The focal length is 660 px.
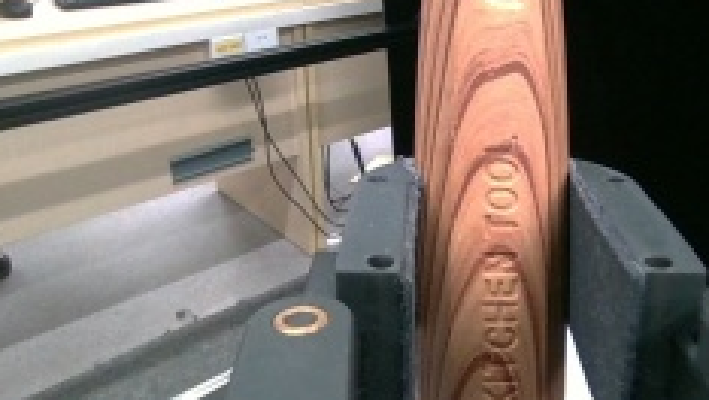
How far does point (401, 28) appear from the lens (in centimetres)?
136.5

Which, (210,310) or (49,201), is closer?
(49,201)

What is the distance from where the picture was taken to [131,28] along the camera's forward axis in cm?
140.5

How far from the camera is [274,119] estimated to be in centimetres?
170.9

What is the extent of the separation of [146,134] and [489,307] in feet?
5.01

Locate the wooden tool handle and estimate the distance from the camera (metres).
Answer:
(492,192), 0.096 metres

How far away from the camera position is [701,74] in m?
1.06

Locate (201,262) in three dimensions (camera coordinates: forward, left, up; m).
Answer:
(1.964, 0.436, -0.179)

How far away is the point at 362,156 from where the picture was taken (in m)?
2.16

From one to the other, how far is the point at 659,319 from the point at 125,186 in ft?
5.18

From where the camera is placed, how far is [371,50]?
136.0cm

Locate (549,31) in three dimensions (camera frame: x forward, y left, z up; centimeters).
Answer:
(9.7, -3.0, 2.6)

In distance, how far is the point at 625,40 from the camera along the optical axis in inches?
45.13

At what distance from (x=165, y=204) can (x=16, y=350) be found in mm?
729

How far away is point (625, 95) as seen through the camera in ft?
3.89

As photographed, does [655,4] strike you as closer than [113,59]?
Yes

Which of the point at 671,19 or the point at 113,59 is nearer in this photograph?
the point at 671,19

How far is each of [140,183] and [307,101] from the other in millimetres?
458
